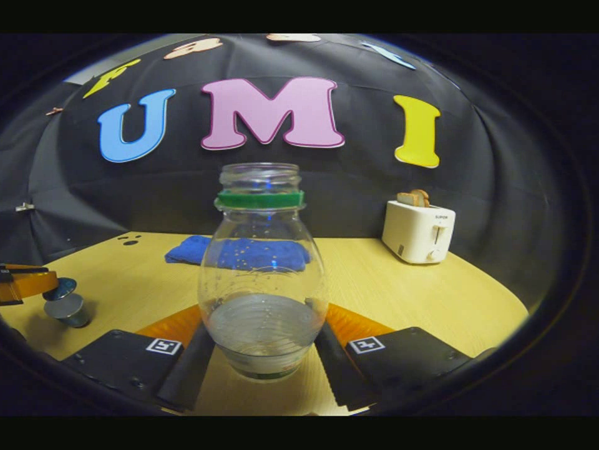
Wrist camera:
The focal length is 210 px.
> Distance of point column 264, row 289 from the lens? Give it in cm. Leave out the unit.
8.0
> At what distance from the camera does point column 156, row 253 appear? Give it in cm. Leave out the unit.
43.8
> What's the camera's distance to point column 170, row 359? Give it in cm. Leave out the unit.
5.2
